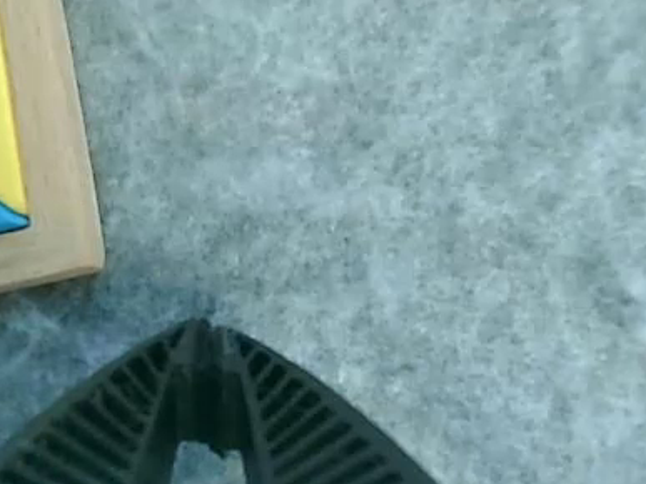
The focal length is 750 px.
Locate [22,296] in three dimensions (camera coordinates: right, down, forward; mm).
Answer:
(-56, 10, 137)

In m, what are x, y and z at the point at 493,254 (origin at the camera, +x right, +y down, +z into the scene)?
(0.029, 0.002, 0.133)

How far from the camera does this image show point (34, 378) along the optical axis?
0.445 ft

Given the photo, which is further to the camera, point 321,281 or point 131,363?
point 321,281

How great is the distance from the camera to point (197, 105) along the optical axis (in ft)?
0.454

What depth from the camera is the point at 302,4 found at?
5.46 inches

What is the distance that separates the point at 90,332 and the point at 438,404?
63 mm

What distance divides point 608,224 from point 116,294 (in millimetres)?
87

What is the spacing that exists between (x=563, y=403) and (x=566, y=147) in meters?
0.043

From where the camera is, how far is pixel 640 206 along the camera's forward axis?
5.21 inches

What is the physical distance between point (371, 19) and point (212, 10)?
1.18 inches

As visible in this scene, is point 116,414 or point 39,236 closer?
point 116,414

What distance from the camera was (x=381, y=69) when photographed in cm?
13.7

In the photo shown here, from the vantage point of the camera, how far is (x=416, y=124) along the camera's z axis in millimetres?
136

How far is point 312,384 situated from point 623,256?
60 millimetres

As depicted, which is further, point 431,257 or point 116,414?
point 431,257

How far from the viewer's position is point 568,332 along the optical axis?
0.131 m

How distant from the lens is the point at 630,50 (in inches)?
5.30

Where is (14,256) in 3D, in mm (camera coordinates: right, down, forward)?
(-54, 3, 129)

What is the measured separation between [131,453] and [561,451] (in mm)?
72

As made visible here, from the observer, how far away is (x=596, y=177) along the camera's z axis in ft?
0.437
